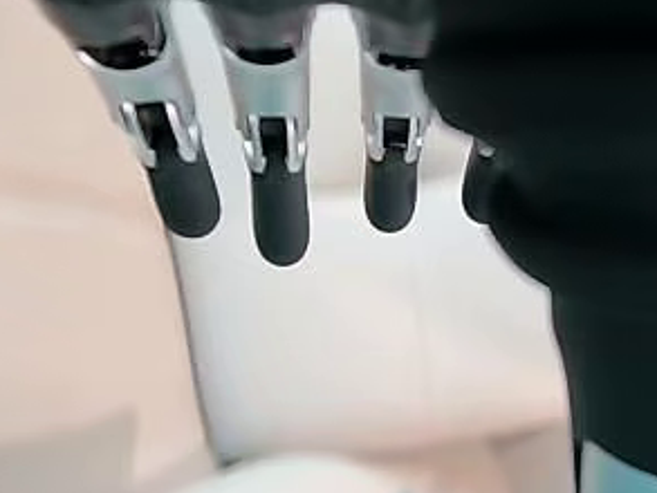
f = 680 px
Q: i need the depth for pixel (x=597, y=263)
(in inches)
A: Roughly 2.3 in from the viewpoint.
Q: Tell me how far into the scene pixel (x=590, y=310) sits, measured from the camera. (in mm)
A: That's 61 mm.
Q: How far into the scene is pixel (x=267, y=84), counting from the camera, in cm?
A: Maybe 14.9 cm.
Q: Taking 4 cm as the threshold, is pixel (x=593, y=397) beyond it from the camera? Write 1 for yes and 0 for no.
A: 1
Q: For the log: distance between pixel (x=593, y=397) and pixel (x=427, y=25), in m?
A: Just about 0.040 m.
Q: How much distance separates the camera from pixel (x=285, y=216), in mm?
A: Maybe 191 mm.
